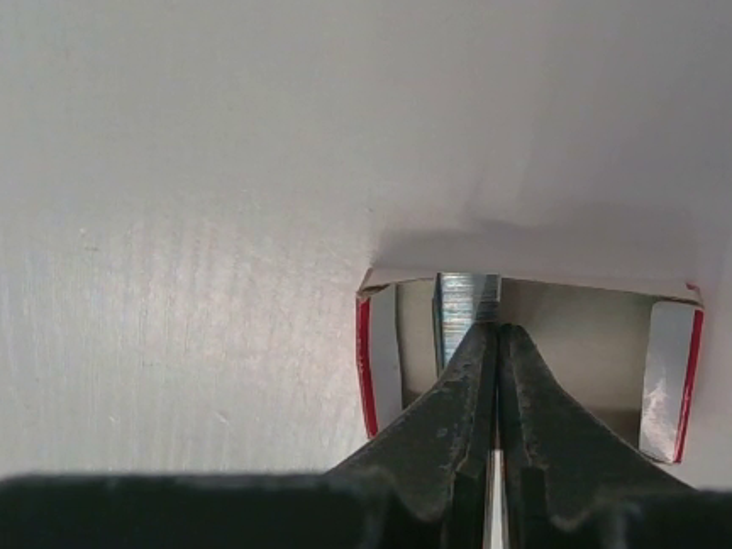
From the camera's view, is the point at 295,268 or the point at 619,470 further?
the point at 295,268

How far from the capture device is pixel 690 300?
0.444ft

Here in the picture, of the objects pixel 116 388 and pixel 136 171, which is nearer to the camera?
pixel 136 171

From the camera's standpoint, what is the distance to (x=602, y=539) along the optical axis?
3.2cm

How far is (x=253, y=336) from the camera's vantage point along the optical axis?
6.70 inches

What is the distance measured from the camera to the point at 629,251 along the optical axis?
13.6 centimetres

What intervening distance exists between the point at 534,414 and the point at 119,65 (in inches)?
4.18

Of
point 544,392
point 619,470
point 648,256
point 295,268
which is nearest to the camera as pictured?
point 619,470

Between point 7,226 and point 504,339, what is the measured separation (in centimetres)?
11.3

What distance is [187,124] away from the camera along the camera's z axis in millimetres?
151

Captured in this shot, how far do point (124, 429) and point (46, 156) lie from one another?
6.9cm

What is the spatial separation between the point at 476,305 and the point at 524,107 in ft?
0.136

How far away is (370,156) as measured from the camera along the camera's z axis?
14.3 centimetres

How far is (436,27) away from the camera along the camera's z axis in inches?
5.06

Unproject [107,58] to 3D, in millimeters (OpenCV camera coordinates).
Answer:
(-48, -42, 150)

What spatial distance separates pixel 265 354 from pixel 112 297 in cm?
3.6

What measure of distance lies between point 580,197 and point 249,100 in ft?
0.216

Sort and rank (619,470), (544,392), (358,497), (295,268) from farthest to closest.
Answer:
(295,268) → (544,392) → (619,470) → (358,497)

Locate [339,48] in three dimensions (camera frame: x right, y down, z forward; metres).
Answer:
(-0.004, -0.041, 0.135)

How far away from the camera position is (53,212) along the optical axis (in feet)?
0.556

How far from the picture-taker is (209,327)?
0.566 ft

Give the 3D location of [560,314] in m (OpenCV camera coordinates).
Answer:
(0.040, 0.008, 0.145)

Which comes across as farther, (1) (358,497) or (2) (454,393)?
(2) (454,393)
